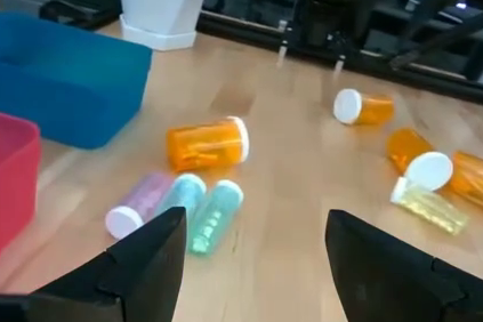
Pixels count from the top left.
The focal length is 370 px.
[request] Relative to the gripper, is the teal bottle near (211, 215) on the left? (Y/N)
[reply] Y
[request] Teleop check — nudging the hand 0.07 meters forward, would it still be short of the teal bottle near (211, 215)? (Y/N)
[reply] Y
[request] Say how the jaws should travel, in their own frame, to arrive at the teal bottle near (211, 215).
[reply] left 0.020 meters, down 0.078 meters, forward 0.155 meters
